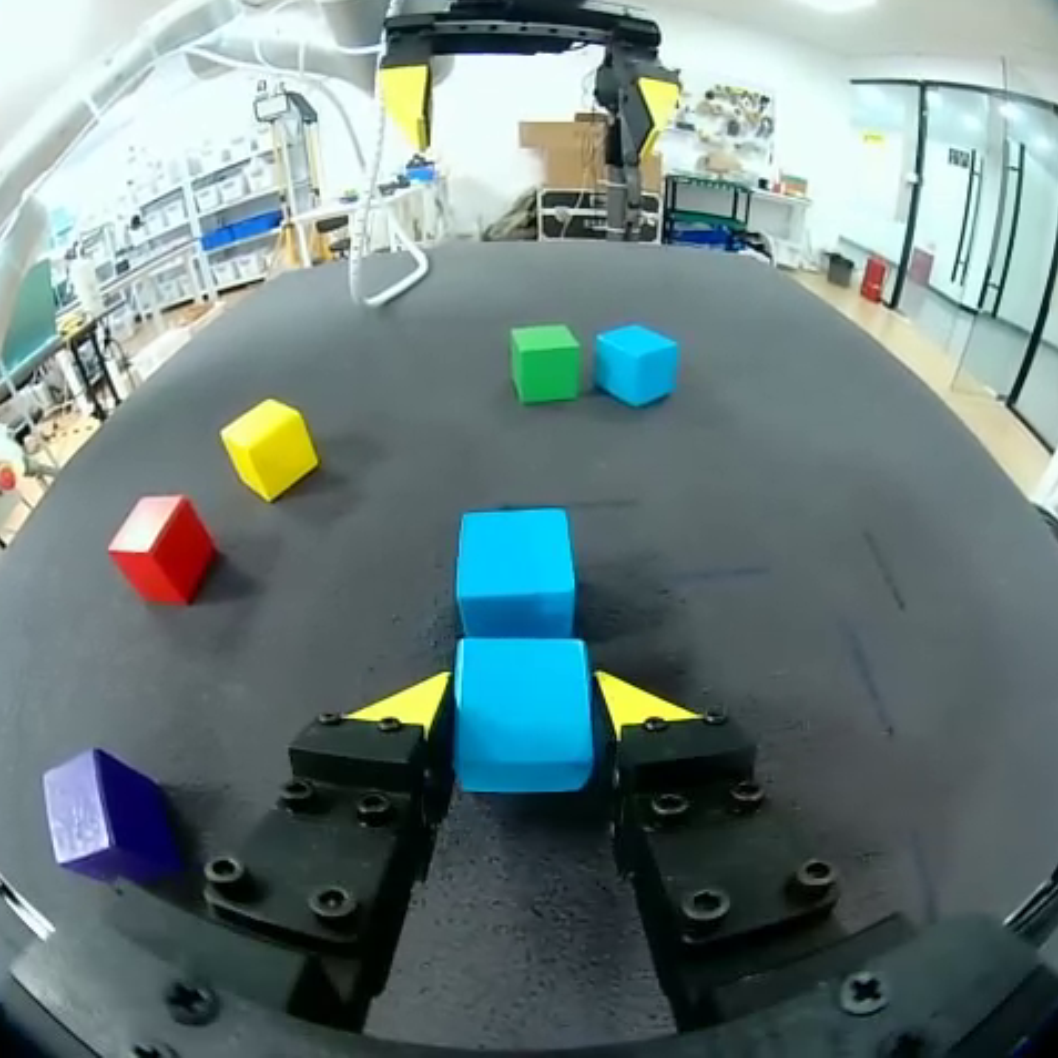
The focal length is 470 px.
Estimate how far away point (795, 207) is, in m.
3.284
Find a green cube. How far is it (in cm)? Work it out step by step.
Pixel: (542, 349)
Endpoints: (513, 364), (580, 364)
Size in pixels = 580 - 513 = 67 px
Actual size ~ 3.3 cm
Distance = focal length * actual size / size in pixels = 470 * 3.3 / 67 = 23.1 cm
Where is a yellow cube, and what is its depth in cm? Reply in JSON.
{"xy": [267, 442], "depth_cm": 17.0}
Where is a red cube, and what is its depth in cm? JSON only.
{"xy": [163, 548], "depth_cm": 12.8}
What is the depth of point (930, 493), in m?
0.183
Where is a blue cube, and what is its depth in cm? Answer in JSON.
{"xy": [522, 690], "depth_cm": 9.2}
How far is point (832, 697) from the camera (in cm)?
11.5
